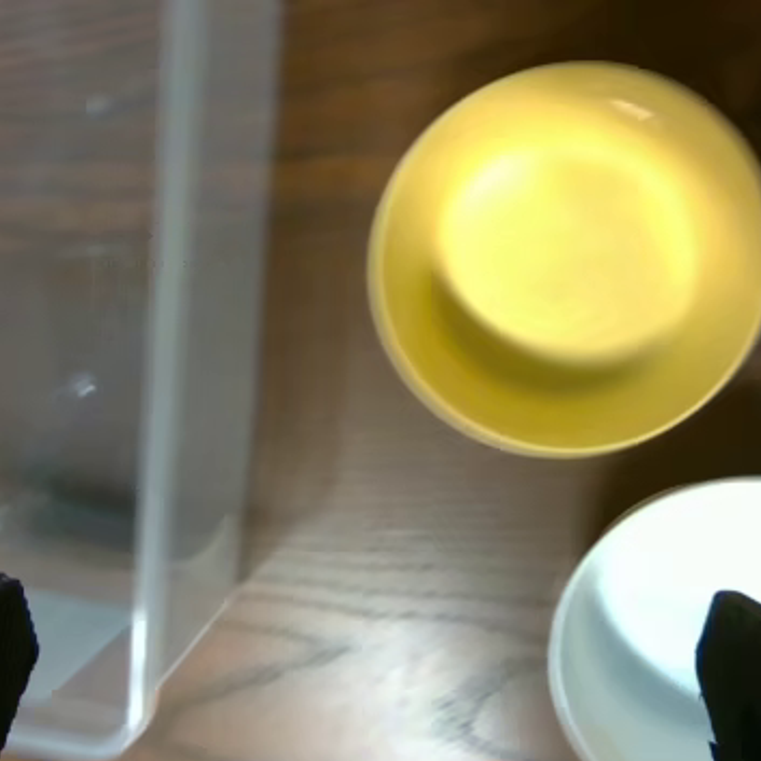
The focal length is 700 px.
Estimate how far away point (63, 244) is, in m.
0.307
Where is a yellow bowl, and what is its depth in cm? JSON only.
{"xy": [574, 261], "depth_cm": 25.3}
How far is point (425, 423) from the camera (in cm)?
27.6
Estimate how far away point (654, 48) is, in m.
0.244
